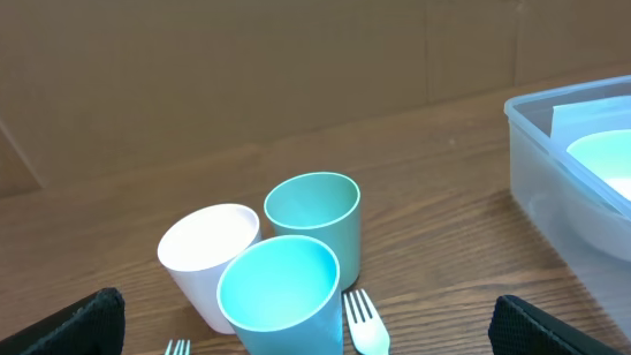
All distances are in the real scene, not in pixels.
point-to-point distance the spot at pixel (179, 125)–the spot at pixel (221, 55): 5.1 inches
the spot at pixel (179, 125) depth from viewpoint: 23.0 inches
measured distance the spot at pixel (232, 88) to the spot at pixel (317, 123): 5.7 inches
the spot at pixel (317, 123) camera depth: 24.0 inches
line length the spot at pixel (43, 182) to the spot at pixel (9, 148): 2.8 inches
